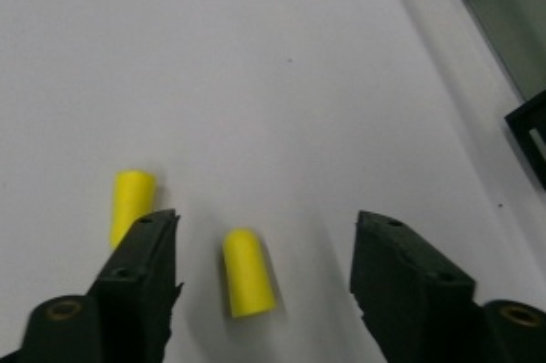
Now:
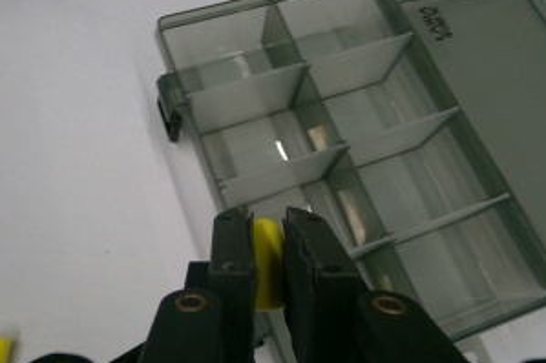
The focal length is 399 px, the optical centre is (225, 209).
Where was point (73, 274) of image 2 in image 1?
[239, 93]
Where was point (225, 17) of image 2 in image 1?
out of view
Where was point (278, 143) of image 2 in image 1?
out of view
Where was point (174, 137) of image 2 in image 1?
out of view
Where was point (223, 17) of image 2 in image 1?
out of view
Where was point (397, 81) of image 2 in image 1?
out of view
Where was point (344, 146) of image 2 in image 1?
out of view
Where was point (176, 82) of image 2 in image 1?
out of view
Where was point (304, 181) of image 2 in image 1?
out of view
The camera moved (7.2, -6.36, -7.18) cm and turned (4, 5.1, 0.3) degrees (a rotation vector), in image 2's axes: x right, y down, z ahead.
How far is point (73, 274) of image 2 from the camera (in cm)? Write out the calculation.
Match in image 1: (239, 93)
Lens distortion: small
With the camera's turn undone = (239, 93) rotated by (-4, -5.1, -0.3) degrees = (203, 123)
Parallax in y = 123 - 274 = -151 px
Pixels from centre = 123 - 209 = -86 px
Depth = (focal length × move down - pixels from centre × move ahead) / parallax = (399 × (-6.36) - (-86) × (-7.18)) / (-151) = (-2537.64 - 617.48) / (-151) = -3155.12 / (-151) = 20.9 cm
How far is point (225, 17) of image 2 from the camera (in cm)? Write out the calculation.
Match in image 1: out of view, so can't triangulate
Depth by eye ≈ 21.4 cm
